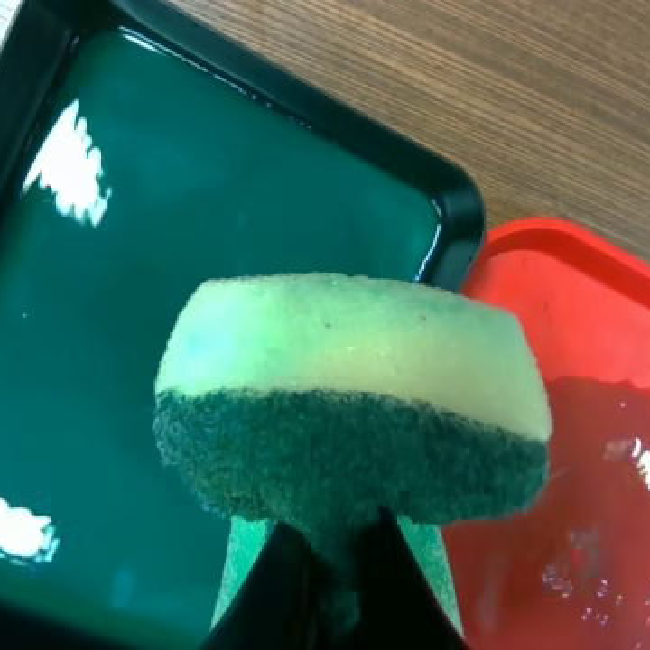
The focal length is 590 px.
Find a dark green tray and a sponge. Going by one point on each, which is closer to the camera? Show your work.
Dark green tray: pixel (257, 183), depth ≈ 25.3 cm
Sponge: pixel (352, 403), depth ≈ 8.0 cm
Compare the depths: 8.0 < 25.3
Answer: sponge
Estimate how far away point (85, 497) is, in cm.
26.3
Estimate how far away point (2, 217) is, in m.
0.239
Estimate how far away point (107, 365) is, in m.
0.256
